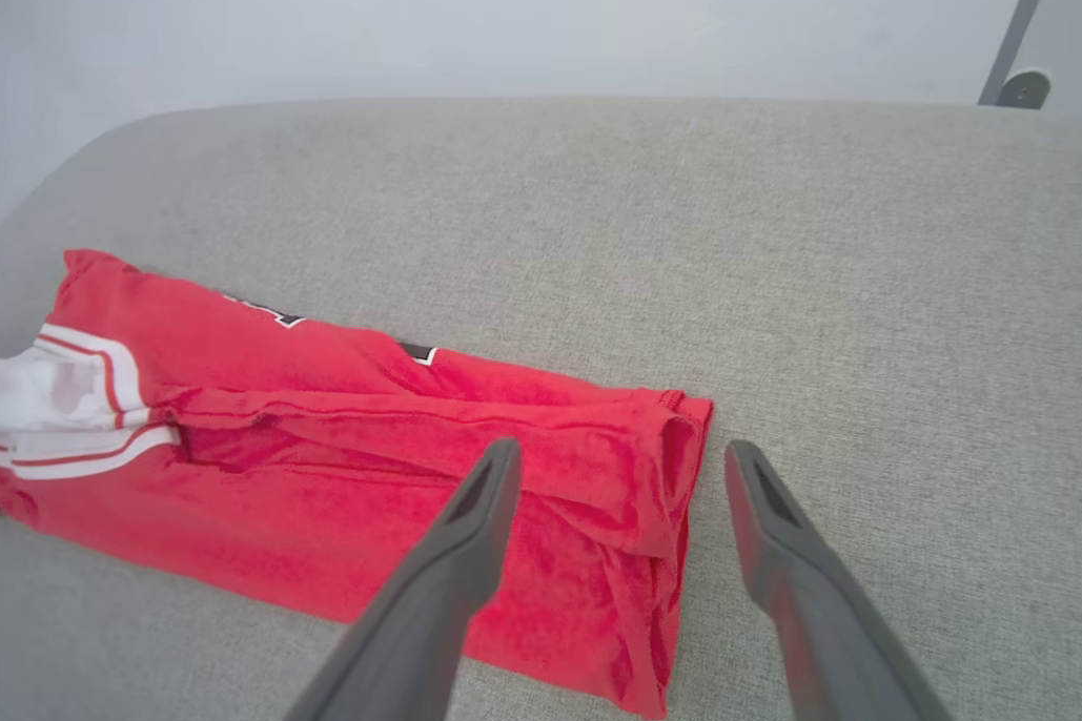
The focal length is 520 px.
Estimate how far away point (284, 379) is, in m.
0.255
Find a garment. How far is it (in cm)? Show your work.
Position in the image: (387, 449)
Opposite edges: (288, 607), (356, 327)
Size in pixels = sqrt((356 - 288)^2 + (607 - 327)^2) = 288 px
Physical size: about 13.0 cm
Distance from the camera = focal length * physical size / size in pixels = 520 * 13.0 / 288 = 23.5 cm
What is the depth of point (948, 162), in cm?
30.1
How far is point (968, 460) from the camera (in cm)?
20.7
